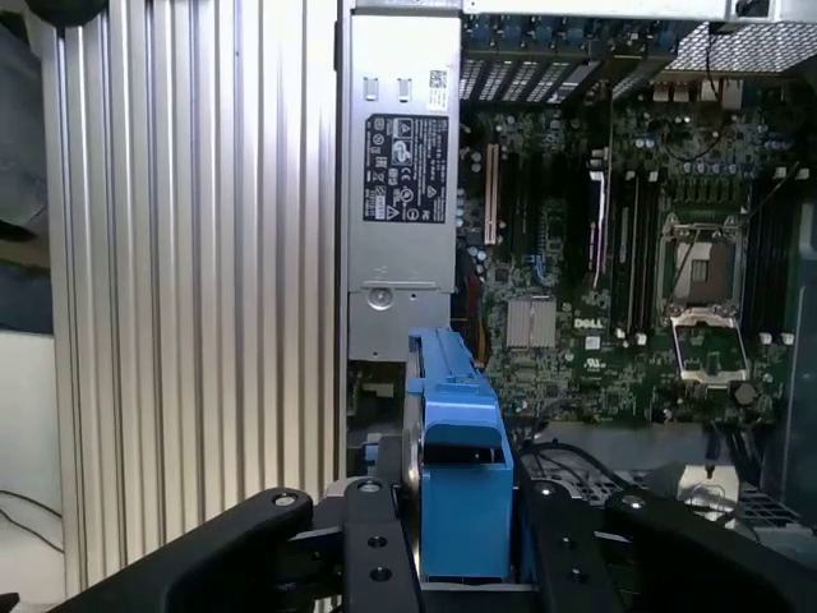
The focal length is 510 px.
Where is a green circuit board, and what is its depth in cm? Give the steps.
Location: (596, 373)
Opposite edges: (619, 422), (633, 104)
Span in pixels = √((633 − 619)² + (422 − 104)²) = 318 px
Real span ≈ 29.0 cm
Distance = focal length × real span / span in pixels = 510 × 29.0 / 318 = 46.5 cm
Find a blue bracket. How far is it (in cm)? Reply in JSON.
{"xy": [466, 497], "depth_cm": 11.2}
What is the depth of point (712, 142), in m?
0.45
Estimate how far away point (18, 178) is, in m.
0.68
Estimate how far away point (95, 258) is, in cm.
47.7
